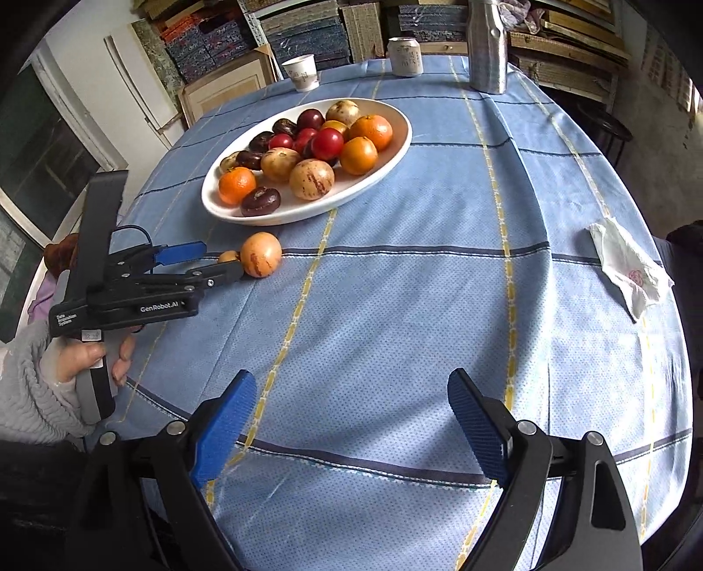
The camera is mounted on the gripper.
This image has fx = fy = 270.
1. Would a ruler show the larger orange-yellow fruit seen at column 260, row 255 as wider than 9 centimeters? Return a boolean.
False
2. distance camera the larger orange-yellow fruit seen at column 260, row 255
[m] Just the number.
0.216
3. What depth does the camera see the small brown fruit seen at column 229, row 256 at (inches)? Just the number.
8.9
